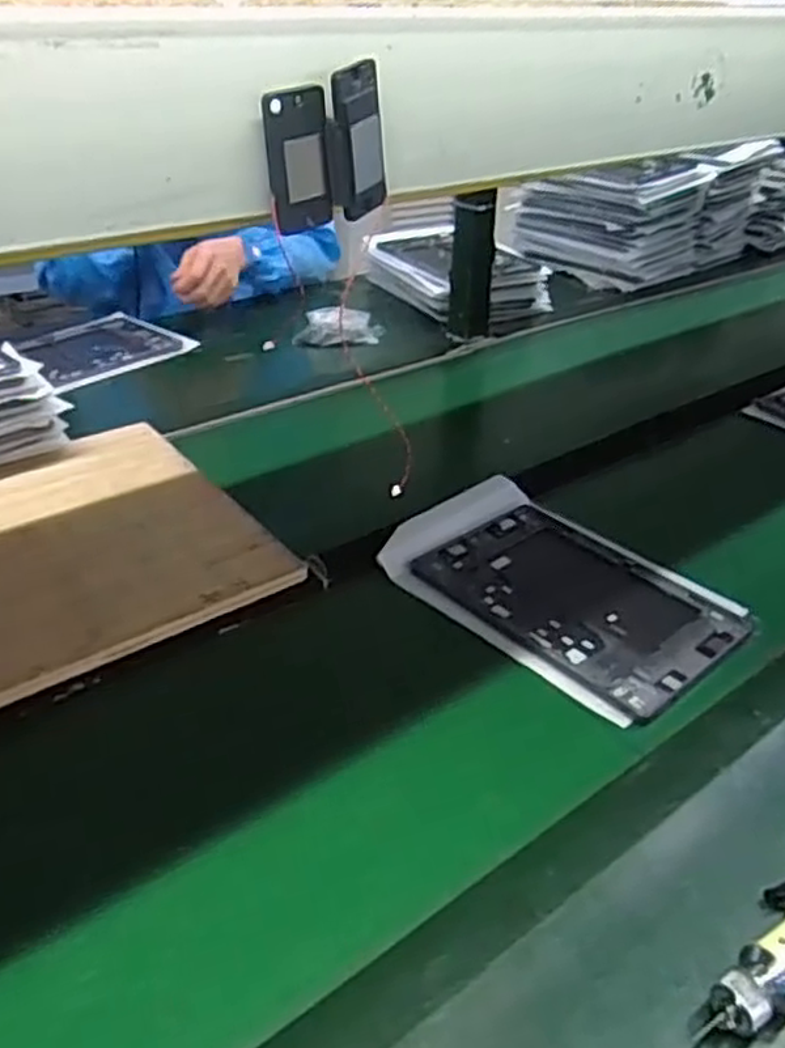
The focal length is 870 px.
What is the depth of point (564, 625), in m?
0.767
